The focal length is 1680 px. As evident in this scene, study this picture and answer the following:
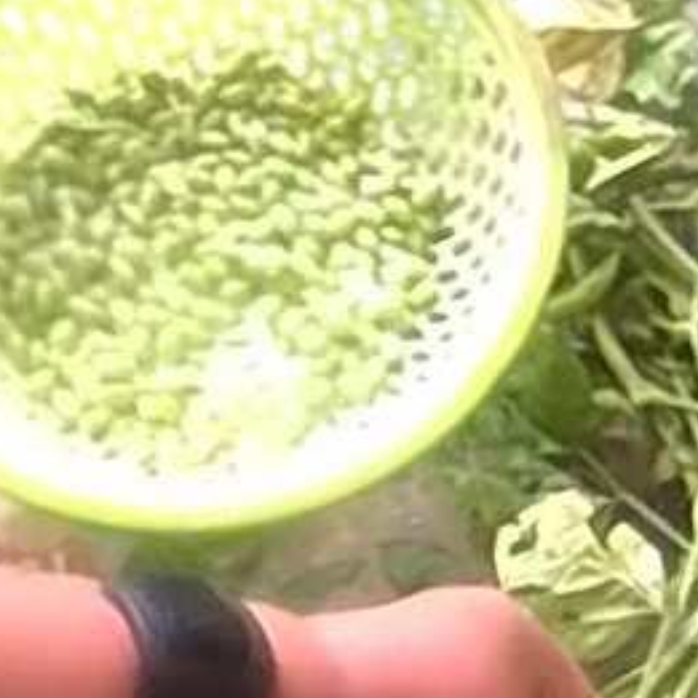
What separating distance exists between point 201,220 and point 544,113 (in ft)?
0.524

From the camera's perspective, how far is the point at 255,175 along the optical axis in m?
0.749

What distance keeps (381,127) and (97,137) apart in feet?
0.402

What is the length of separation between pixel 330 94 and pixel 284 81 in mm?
21

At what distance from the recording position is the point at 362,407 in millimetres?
712

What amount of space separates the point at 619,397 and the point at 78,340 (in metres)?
0.227

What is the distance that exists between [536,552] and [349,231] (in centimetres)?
23.0

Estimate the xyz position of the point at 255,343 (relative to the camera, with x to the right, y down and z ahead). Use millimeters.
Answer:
(-39, -2, 725)

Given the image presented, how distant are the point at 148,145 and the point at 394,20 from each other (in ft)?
0.396

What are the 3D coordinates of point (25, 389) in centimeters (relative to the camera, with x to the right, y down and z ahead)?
(-13.2, 1.8, 71.5)

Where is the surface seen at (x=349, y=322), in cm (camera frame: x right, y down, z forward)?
(0.0, -1.1, 72.5)

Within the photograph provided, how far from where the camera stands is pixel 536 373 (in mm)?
680

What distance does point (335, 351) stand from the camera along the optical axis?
721 mm

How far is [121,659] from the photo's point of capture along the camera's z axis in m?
0.370

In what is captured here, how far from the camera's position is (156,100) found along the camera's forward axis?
764 millimetres

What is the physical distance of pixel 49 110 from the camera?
76.3 centimetres

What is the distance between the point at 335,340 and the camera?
723 mm

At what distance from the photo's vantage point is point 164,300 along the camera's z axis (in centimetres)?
73.3
